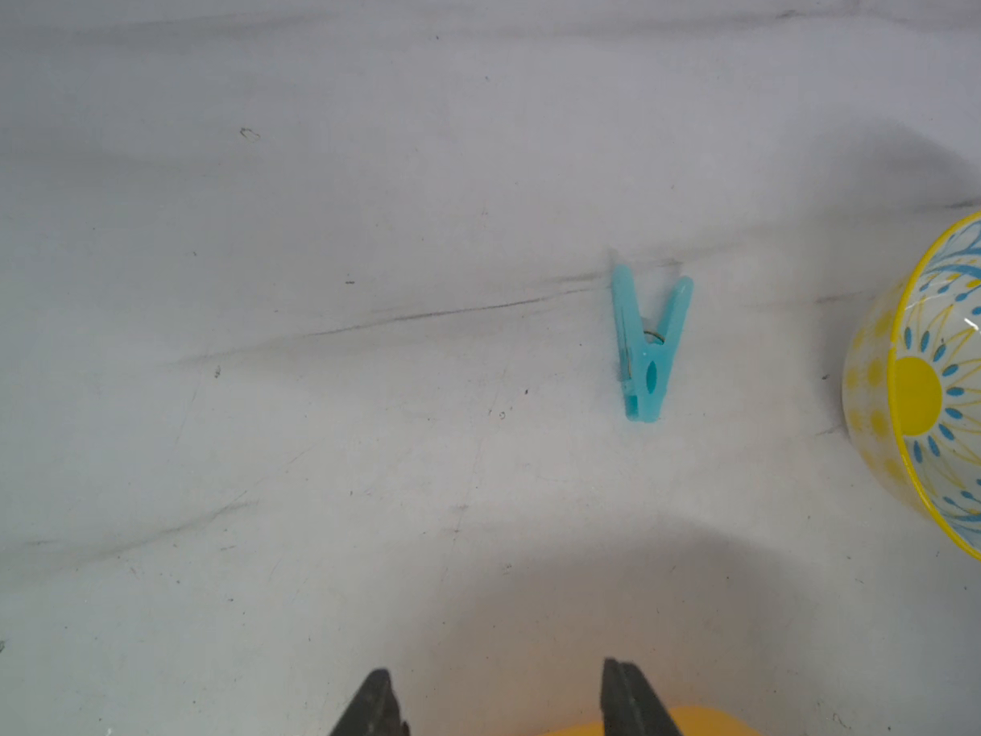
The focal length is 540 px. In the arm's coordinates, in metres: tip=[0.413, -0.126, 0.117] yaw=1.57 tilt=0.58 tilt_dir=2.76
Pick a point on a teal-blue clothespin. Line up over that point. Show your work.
Teal-blue clothespin: at (648, 350)
Spot straight below the gripper: (417, 551)
Error right in the picture ~ 0.087 m
Error up in the picture ~ 0.068 m
Picture right, in the arm's axes = (cos(yaw), sin(yaw)) = (cos(1.57), sin(1.57)) = (0.001, 1.000)
Picture up, in the arm's axes = (-sin(yaw), cos(yaw)) = (-1.000, 0.001)
Move = error right * picture right + error up * picture up = 0.087 * (0.001, 1.000) + 0.068 * (-1.000, 0.001) = (-0.068, 0.087) m
Target = tip + move = (0.413, -0.126) + (-0.068, 0.087) = (0.345, -0.039) m
Distance to move = sqrt((-0.068)**2 + 0.087**2) = 0.110 m
Already lined up (within 0.02 m)? 0.110 >= 0.02, so no
